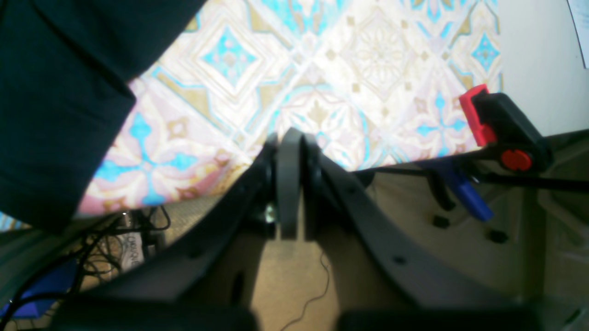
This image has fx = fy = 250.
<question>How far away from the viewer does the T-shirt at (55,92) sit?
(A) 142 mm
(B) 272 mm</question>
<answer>(A) 142 mm</answer>
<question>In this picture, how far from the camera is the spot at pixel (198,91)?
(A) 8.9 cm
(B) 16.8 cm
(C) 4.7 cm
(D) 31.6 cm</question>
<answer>(B) 16.8 cm</answer>
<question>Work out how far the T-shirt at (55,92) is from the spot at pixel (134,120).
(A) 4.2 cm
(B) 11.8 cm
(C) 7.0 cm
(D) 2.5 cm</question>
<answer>(A) 4.2 cm</answer>
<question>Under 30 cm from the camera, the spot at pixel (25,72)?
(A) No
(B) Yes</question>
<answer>(B) Yes</answer>
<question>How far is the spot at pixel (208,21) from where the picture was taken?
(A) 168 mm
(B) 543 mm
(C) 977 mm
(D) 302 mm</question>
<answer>(A) 168 mm</answer>
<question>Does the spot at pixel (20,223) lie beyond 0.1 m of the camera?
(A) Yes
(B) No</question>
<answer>(A) Yes</answer>
